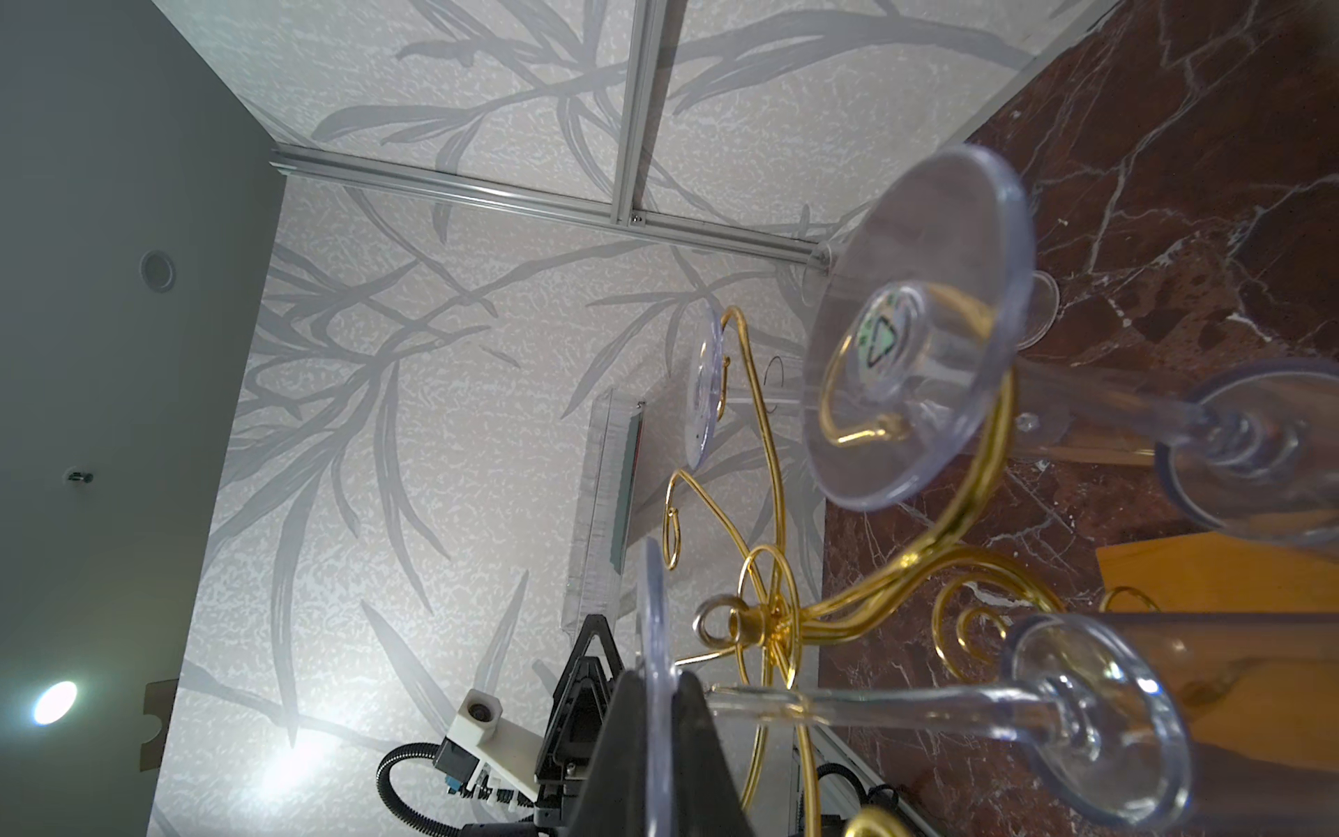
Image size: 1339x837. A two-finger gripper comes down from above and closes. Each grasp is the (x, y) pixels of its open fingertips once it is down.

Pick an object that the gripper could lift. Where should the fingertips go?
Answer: [[992, 595], [992, 672]]

